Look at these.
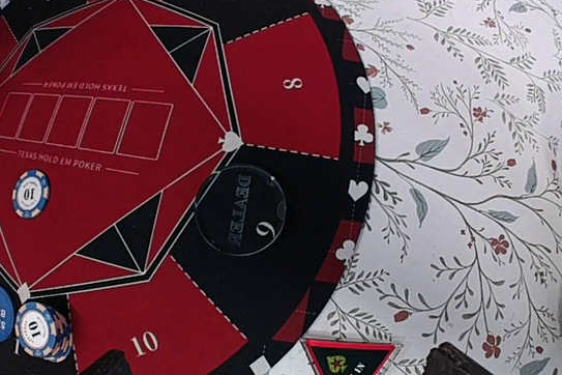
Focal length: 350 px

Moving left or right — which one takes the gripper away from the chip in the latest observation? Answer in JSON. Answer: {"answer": "right"}
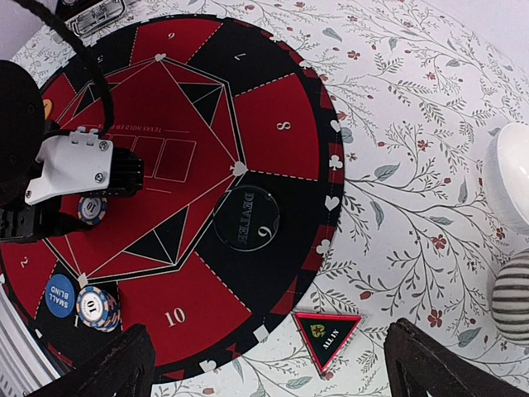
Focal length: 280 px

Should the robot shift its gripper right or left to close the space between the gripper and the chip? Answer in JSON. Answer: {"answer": "left"}
